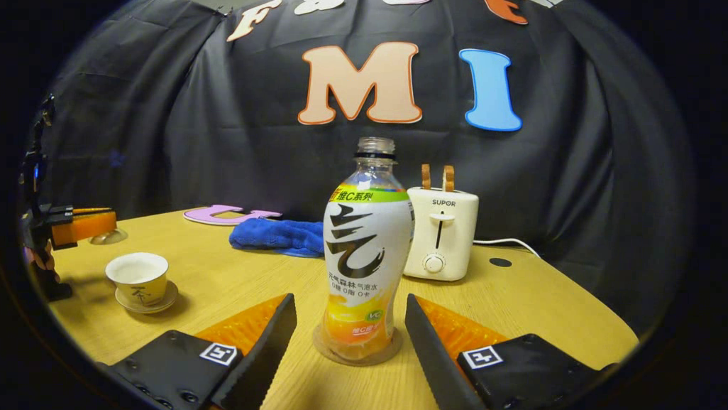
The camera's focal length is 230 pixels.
(1) How far away does pixel column 249, row 180 sit from the point where this was shot (mm)? A rough figure will do. Answer in JSON.
Solution: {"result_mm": 626}
(2) How far from the camera would you say pixel column 367, row 133 is (mm)? A rough figure will do. Answer in JSON.
Solution: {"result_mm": 633}
(3) From the camera, how far is pixel column 465, row 129 (mm)? A rough figure will do. Answer in JSON.
Solution: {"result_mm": 566}
(4) What's the camera's distance to pixel column 453, row 317 (mm)? A rough figure will do. Answer in JSON.
Solution: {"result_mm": 108}
